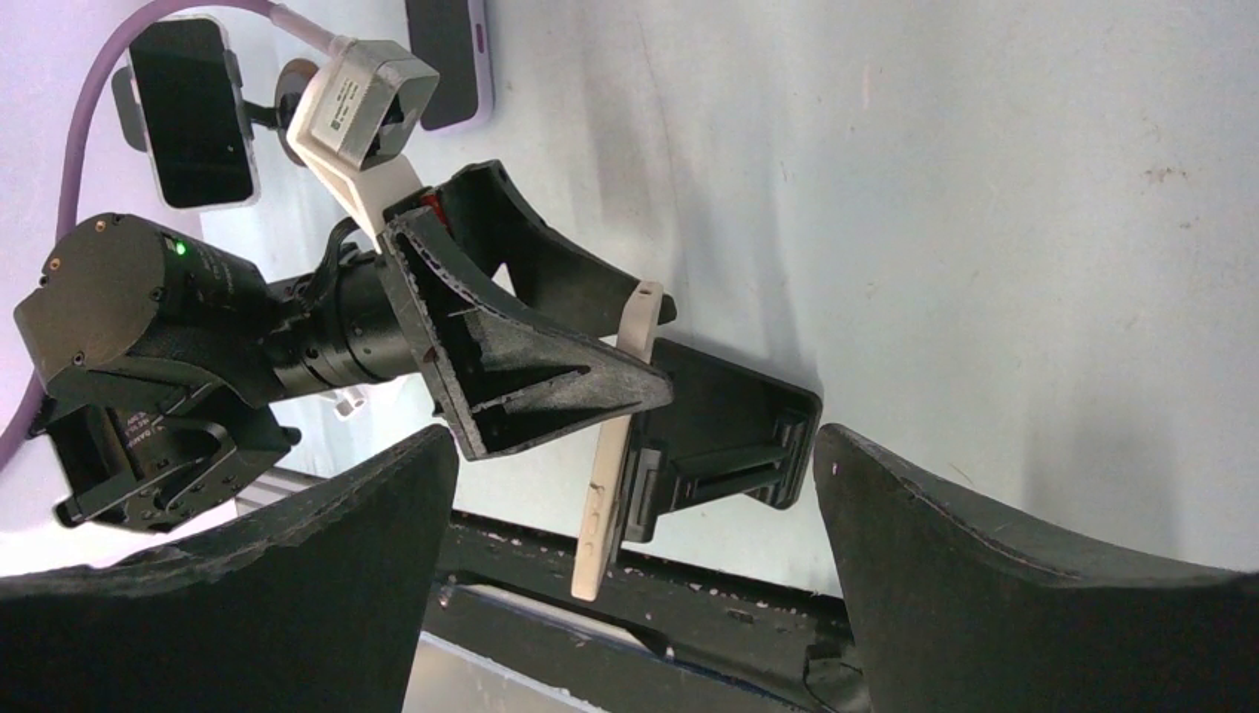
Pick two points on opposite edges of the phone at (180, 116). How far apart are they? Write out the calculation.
Physical size ≈ 7.6 cm
Opposite edges: (142, 123), (242, 105)
Apparent size = √((242 - 142)² + (123 - 105)²) = 102 px
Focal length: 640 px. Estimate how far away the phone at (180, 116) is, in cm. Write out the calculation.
Depth = focal length × physical size / apparent size = 640 × 7.6 / 102 = 47.7 cm
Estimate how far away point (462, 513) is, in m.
0.55
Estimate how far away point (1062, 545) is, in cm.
7.5
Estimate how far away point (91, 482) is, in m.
0.28
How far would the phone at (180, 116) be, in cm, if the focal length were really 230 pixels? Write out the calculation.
Depth = focal length × physical size / apparent size = 230 × 7.6 / 102 = 17.1 cm
